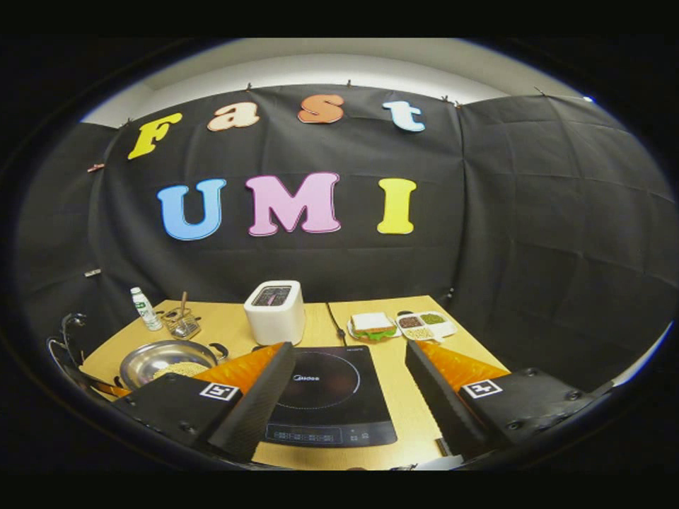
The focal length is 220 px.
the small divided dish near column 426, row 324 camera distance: 549 mm
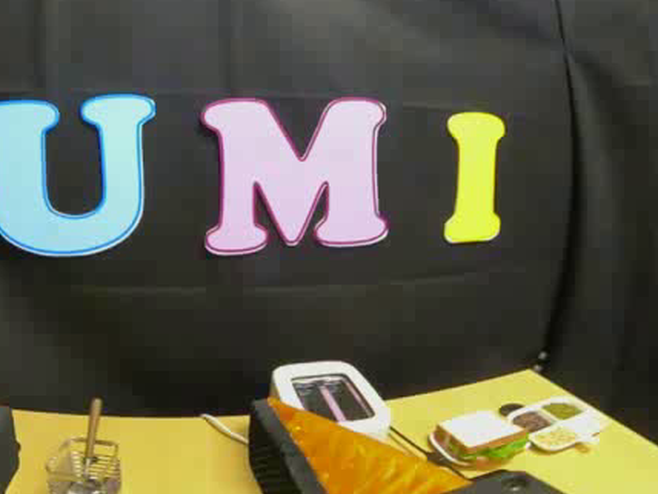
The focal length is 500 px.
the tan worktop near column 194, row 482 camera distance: 650 mm
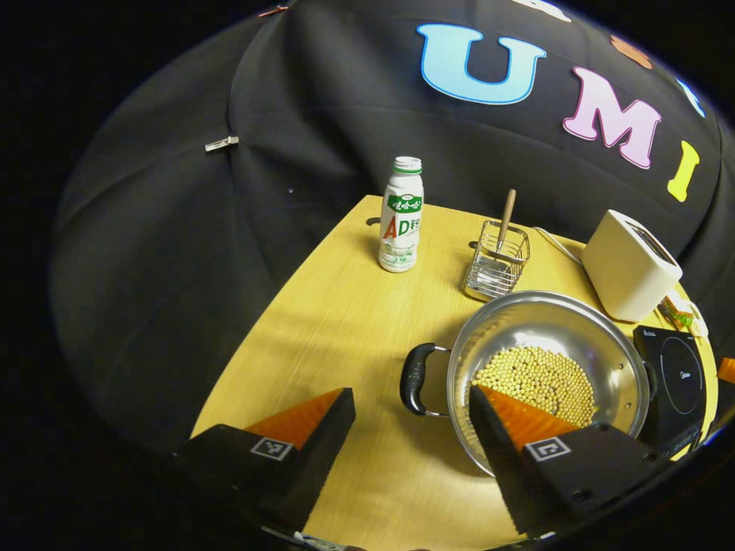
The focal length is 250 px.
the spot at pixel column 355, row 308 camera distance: 336 mm
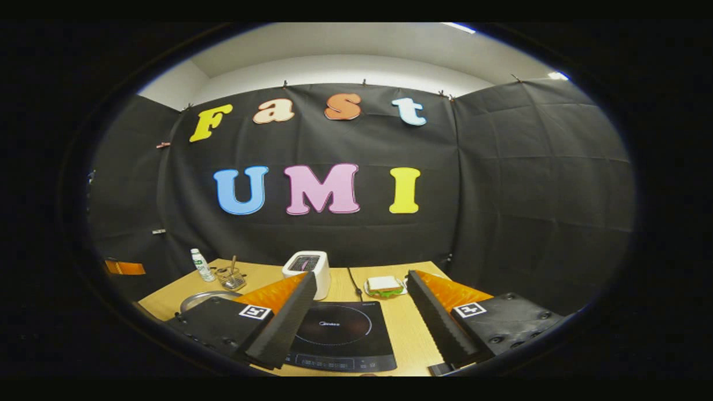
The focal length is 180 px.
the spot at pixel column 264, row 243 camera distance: 792 mm
